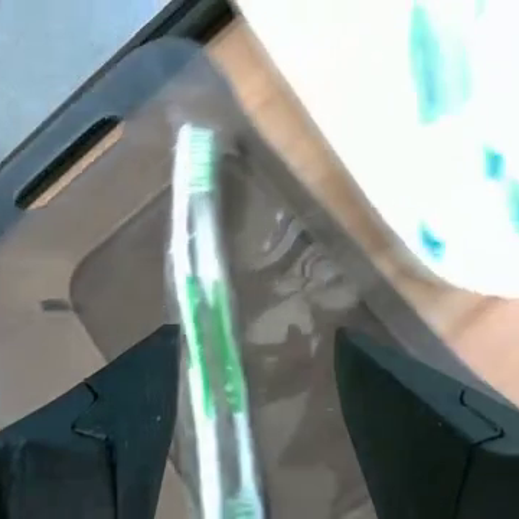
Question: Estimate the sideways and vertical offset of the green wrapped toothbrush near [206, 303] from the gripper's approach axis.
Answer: 1 centimeter left, 3 centimeters down

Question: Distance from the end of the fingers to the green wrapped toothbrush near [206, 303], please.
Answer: Approximately 9 centimeters

